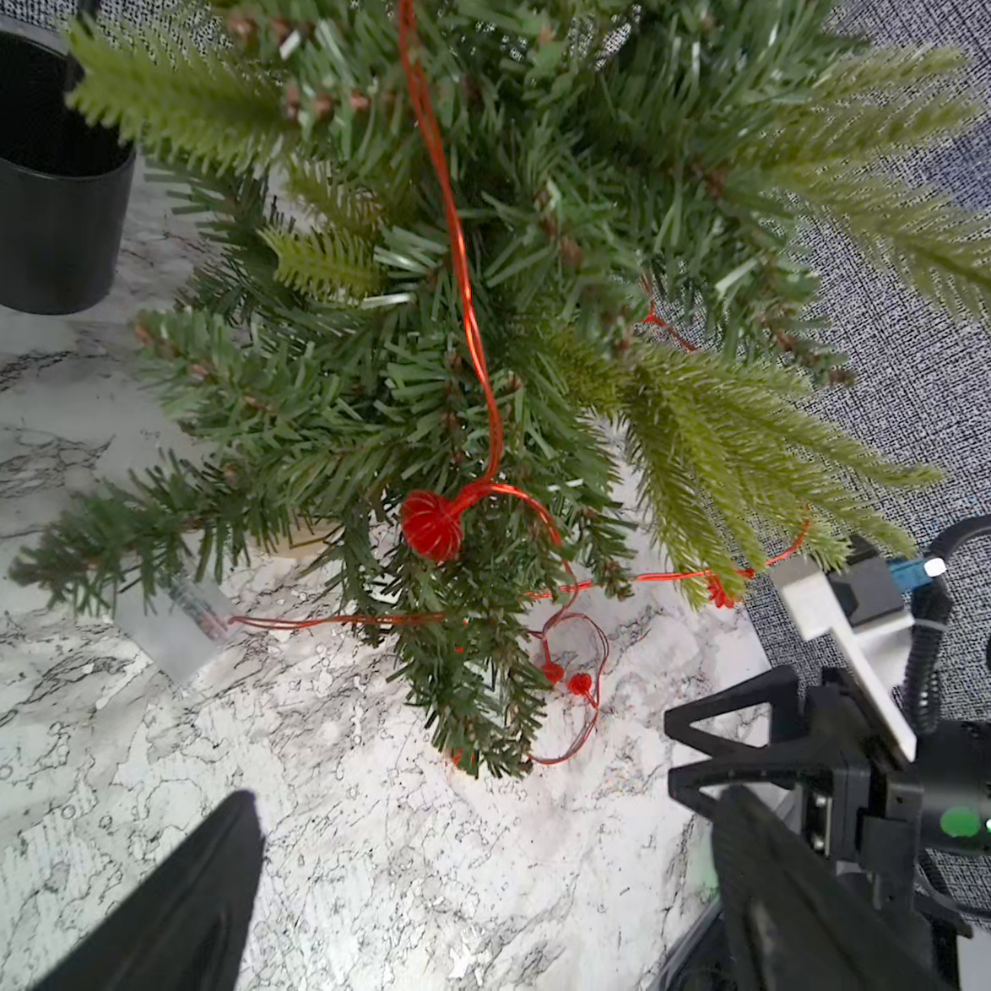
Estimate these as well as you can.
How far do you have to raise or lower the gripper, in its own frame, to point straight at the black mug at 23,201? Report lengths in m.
0.084 meters up

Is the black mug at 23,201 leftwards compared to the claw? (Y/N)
Y

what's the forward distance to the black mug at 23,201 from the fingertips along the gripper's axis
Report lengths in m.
approx. 0.220 meters

